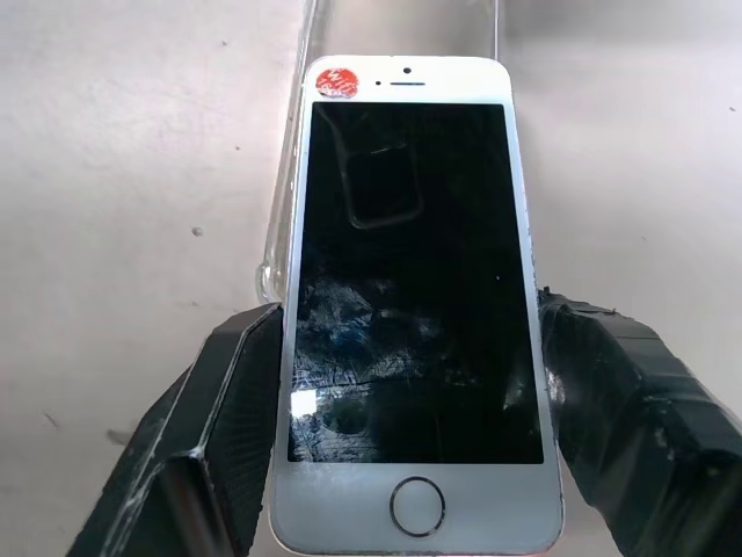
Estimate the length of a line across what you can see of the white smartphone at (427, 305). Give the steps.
Physical size ≈ 5.1 cm
Endpoints: (283, 304), (536, 306)
Apparent size = √((536 - 283)² + (306 - 304)²) = 253 px
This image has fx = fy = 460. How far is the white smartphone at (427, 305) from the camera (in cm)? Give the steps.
Distance from the camera = focal length × physical size / apparent size = 460 × 5.1 / 253 = 9.3 cm
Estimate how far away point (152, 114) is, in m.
0.126
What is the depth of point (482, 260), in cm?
9.7
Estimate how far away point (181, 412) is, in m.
0.063
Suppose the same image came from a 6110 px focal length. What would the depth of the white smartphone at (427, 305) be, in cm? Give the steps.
Distance from the camera = focal length × physical size / apparent size = 6110 × 5.1 / 253 = 123.2 cm
